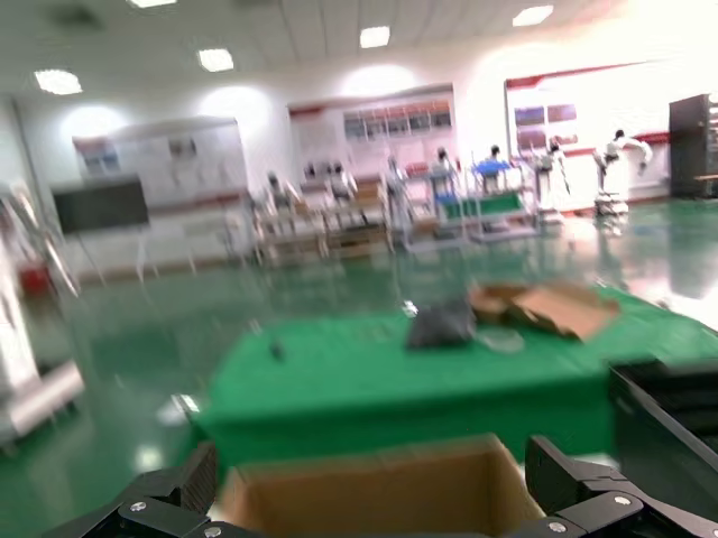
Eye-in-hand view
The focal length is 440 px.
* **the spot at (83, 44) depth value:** 19.7ft
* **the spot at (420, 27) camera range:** 22.0ft
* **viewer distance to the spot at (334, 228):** 23.3ft
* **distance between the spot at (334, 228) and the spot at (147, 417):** 15.5ft
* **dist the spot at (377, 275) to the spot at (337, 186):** 7.7ft
